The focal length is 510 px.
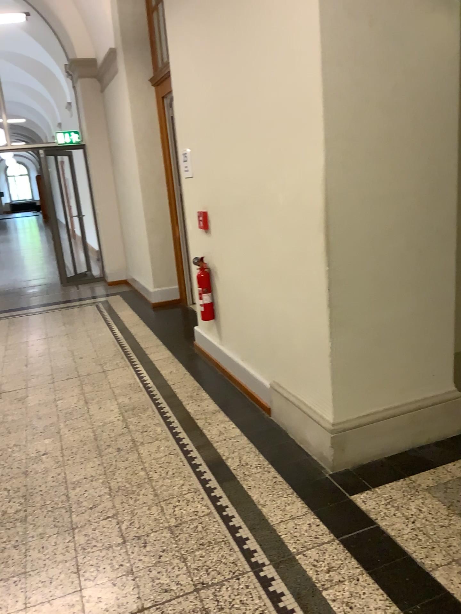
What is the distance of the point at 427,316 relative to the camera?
267cm

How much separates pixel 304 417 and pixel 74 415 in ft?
5.40

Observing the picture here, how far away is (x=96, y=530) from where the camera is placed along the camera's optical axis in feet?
7.52

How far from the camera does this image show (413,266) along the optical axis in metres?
2.57

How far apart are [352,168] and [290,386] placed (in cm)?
126

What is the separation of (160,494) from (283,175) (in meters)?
1.71

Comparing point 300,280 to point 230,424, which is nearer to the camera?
point 300,280

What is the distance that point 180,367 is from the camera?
13.9 feet

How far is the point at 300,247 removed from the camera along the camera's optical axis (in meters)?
2.55

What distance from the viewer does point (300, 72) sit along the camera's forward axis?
7.53 ft

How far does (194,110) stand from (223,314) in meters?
1.52

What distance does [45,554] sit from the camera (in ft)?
7.13

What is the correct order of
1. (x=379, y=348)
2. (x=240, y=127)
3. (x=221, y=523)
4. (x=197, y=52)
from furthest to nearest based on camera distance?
1. (x=197, y=52)
2. (x=240, y=127)
3. (x=379, y=348)
4. (x=221, y=523)

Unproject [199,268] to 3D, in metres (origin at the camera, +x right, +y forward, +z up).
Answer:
(-0.25, 4.01, 0.29)

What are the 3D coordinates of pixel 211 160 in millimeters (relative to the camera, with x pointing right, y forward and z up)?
(-141, 3559, 1009)

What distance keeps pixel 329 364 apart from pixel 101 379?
7.35 feet

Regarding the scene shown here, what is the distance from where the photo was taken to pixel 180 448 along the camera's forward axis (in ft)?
9.61

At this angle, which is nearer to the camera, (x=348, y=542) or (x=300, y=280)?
(x=348, y=542)

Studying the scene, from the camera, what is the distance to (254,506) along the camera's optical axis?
2354 mm

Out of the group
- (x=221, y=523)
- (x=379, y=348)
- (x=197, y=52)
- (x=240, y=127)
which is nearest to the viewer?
(x=221, y=523)

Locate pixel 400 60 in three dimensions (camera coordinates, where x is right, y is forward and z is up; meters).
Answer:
(0.77, 2.31, 1.11)

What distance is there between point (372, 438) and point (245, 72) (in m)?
2.10

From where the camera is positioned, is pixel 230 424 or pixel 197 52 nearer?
pixel 230 424
